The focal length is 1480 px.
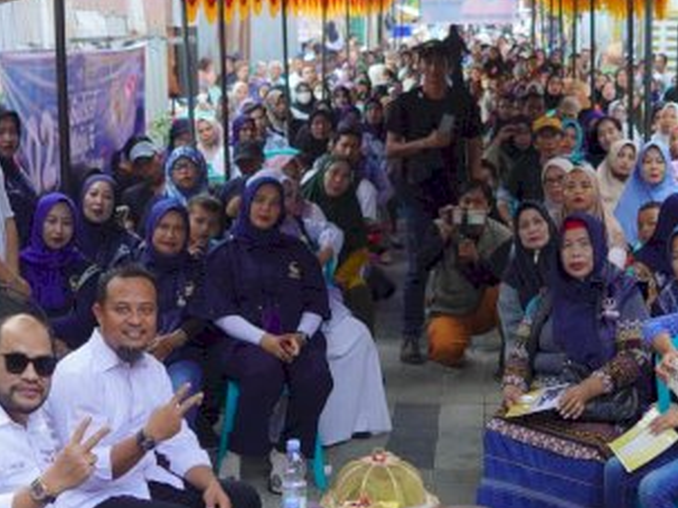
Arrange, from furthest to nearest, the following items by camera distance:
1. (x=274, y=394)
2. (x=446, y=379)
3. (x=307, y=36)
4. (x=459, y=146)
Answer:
(x=307, y=36) > (x=459, y=146) > (x=446, y=379) > (x=274, y=394)

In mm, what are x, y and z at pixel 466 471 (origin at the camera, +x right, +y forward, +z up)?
(589, 6822, -1003)

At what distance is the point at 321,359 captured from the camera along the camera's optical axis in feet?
21.7

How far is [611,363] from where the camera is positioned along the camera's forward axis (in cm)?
551

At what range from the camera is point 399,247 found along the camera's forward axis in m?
13.6

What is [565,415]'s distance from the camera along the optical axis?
18.1 ft

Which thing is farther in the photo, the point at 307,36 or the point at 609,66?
the point at 307,36

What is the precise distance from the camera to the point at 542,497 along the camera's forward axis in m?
5.60

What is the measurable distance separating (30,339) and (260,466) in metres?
2.92

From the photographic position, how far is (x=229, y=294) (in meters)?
6.53

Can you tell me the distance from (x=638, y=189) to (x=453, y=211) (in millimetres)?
1071

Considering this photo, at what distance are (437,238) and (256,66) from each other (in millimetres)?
19843

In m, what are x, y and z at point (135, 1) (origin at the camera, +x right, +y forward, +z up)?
(-2.11, 15.37, 2.62)

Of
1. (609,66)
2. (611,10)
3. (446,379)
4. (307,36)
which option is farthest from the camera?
(307,36)

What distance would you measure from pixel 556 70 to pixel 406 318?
1245cm

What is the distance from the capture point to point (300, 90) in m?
18.7

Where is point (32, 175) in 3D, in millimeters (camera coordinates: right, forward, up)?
(-1781, 8611, 455)

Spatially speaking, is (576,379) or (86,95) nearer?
(576,379)

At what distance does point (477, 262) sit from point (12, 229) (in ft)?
10.7

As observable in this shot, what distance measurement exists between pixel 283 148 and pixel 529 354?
5108 mm

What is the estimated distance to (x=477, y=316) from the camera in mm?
8656

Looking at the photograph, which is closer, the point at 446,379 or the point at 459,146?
the point at 446,379

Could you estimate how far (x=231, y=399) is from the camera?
6489 millimetres
